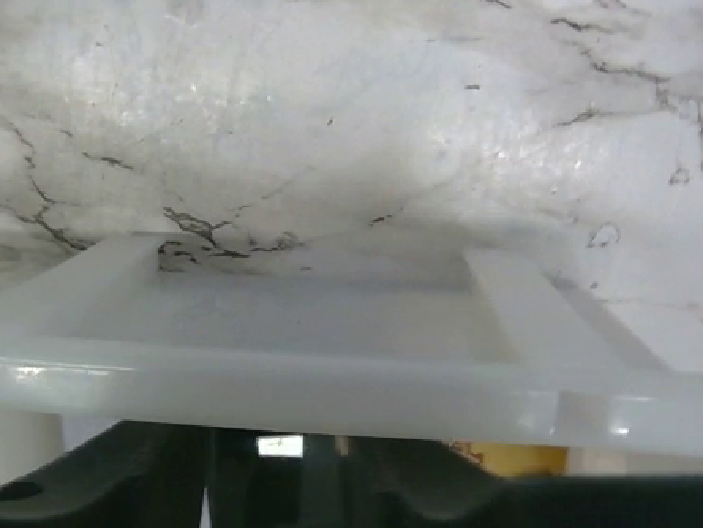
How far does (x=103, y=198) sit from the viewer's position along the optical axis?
0.160 meters

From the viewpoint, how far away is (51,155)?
157mm

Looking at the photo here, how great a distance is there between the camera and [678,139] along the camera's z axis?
15.3 centimetres

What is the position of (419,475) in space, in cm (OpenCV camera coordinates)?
(0.9, 2.7, 7.9)

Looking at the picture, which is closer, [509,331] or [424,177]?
[509,331]

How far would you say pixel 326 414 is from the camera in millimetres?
85

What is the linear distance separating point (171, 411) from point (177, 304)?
55 millimetres

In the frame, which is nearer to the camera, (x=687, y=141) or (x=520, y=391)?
(x=520, y=391)

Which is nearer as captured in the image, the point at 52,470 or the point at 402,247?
the point at 52,470

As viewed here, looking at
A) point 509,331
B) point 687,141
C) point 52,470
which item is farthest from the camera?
point 687,141

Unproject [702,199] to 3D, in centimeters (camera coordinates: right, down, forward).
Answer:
(8.4, -1.5, 15.6)

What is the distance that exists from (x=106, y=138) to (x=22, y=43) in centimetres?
3.0

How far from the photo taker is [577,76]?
5.88 inches

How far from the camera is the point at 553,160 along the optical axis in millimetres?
155

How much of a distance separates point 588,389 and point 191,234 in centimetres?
11.0

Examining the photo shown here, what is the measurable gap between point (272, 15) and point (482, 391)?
106 mm

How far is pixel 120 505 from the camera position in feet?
0.211

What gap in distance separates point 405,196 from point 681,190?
6.6cm

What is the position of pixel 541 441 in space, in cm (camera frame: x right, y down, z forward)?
(2.5, 2.4, 8.4)

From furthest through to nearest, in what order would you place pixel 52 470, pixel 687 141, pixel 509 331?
pixel 687 141 → pixel 509 331 → pixel 52 470

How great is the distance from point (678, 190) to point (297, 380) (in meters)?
0.117

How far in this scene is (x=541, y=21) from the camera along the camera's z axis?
147 mm

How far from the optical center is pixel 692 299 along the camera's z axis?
163mm
